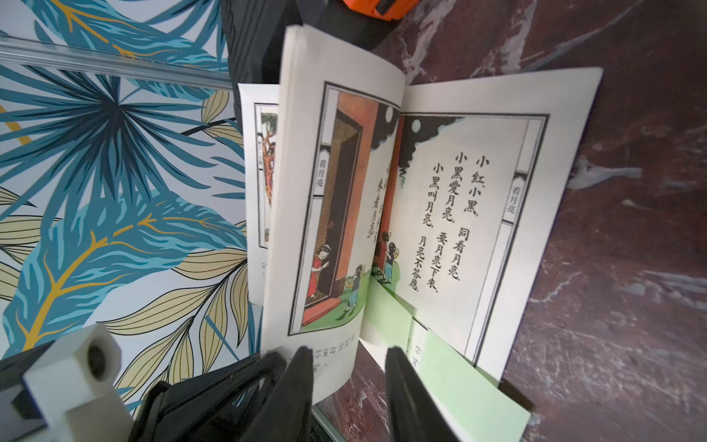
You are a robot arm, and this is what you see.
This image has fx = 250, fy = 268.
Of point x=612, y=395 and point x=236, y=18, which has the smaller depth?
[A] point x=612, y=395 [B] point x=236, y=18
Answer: A
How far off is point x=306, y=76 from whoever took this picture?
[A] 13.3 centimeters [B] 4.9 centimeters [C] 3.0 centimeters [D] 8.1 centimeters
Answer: A
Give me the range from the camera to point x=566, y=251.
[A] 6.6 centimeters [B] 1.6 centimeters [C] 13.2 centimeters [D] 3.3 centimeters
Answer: C
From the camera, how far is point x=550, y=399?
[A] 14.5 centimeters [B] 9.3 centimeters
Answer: A
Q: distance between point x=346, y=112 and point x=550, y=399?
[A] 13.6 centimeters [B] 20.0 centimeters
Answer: B
